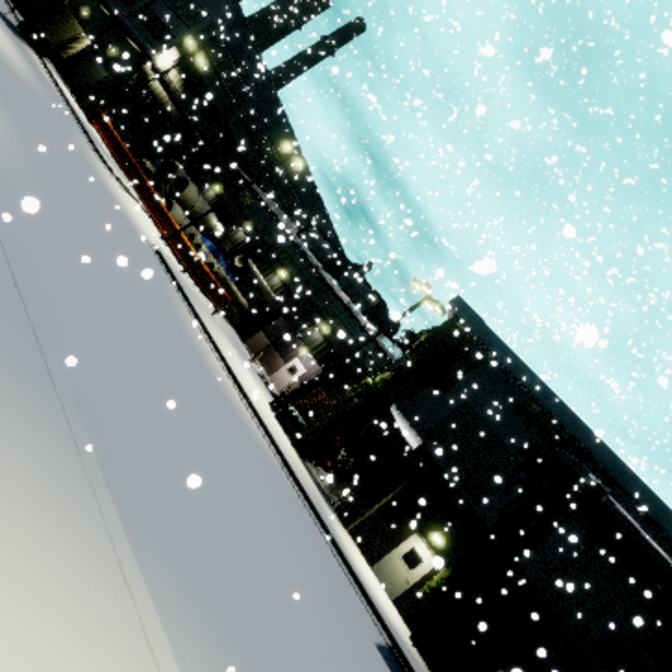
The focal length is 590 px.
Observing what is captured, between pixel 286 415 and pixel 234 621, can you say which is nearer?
pixel 234 621

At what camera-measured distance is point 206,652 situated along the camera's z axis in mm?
7584

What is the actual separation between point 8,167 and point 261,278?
91.4ft

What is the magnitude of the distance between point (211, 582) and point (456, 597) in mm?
9798

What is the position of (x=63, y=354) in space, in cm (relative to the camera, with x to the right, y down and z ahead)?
(-432, 26, 950)

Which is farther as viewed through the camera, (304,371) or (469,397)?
(304,371)

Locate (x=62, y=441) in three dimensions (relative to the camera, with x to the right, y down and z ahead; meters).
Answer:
(-3.12, 1.18, 6.89)

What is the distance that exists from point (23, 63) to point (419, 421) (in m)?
27.5

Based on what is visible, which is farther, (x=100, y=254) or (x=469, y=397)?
(x=469, y=397)

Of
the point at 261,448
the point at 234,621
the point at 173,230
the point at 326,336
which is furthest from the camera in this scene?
the point at 326,336

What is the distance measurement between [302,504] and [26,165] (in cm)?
1411

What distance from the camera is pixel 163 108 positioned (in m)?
49.2

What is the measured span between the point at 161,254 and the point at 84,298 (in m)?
17.9

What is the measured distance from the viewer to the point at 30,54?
1491 inches

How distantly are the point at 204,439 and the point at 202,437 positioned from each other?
0.08m

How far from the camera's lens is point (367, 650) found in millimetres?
16125

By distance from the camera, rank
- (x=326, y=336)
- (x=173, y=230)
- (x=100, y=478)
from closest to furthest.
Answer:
(x=100, y=478)
(x=173, y=230)
(x=326, y=336)

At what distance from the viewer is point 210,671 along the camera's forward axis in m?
7.37

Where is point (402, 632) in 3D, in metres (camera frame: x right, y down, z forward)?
(2.40, 10.57, 22.07)

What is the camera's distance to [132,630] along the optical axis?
5803 millimetres

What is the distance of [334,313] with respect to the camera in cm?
4233

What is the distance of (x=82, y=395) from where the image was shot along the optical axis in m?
9.14

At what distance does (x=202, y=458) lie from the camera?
13.2 meters
